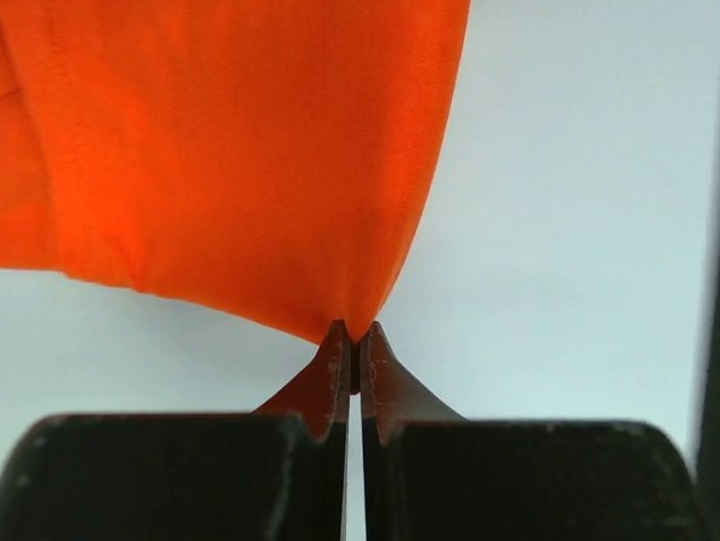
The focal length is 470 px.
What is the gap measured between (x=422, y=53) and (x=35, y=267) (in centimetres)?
19.6

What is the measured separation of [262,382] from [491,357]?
0.118 meters

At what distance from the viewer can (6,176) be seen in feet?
0.659

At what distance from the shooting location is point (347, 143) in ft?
0.595

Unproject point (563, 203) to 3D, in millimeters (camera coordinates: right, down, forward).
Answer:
(91, -30, 210)

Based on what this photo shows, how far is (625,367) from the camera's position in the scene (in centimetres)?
23.2

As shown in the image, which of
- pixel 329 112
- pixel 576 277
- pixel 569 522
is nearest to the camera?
pixel 569 522

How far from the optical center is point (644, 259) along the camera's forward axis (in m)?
0.215

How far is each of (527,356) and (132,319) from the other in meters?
0.200

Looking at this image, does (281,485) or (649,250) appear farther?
(649,250)

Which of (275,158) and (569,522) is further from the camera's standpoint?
(275,158)

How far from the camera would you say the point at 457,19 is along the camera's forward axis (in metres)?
0.171

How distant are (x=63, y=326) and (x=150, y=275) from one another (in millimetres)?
76

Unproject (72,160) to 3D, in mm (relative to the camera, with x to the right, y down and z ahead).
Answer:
(-120, -46, 197)

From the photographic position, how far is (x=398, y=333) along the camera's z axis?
0.233 m

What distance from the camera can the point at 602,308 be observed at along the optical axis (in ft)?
0.731

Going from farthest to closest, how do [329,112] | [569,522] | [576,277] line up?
[576,277]
[329,112]
[569,522]

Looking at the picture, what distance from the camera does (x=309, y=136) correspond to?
0.184 meters

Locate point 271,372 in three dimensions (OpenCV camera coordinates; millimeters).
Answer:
(-46, 53, 244)

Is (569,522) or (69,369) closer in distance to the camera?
(569,522)

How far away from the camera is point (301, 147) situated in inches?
7.32

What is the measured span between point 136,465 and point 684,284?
249mm

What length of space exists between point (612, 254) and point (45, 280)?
0.277 metres
